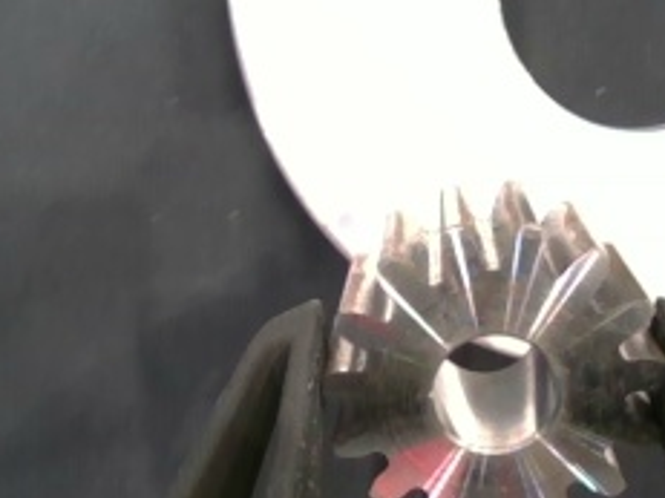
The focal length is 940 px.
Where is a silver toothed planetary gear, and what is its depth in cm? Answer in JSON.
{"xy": [496, 361], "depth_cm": 12.4}
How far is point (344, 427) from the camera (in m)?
0.118
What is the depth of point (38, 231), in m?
0.174
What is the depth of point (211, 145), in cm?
16.8
